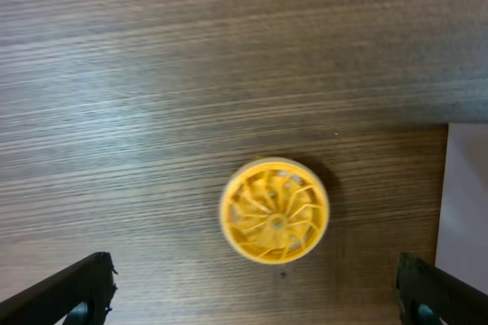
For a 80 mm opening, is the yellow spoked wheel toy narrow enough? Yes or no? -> Yes
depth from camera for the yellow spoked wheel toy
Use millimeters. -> Its depth is about 138 mm.
